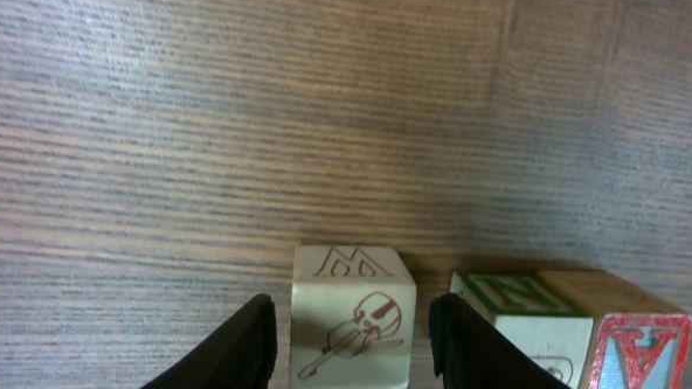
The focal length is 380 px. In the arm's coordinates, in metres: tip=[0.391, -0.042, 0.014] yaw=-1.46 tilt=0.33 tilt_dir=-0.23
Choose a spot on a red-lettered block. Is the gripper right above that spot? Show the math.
Red-lettered block: pixel (641, 342)
Where the gripper would land: (356, 313)
Gap right in the picture: about 0.079 m
Gap up in the picture: about -0.012 m
Picture right, in the arm's axes = (cos(yaw), sin(yaw)) = (cos(-1.46), sin(-1.46)) = (0.111, -0.994)
Picture up, in the arm's axes = (-sin(yaw), cos(yaw)) = (0.994, 0.111)
Move = gap right * picture right + gap up * picture up = 0.079 * (0.111, -0.994) + (-0.012) * (0.994, 0.111) = (-0.003, -0.080) m
Goal = tip + move = (0.391, -0.042) + (-0.003, -0.080) = (0.388, -0.122) m
Distance to move = sqrt((-0.003)^2 + (-0.080)^2) = 0.080 m
Lined up (within 0.02 m)? 0.080 >= 0.02, so no
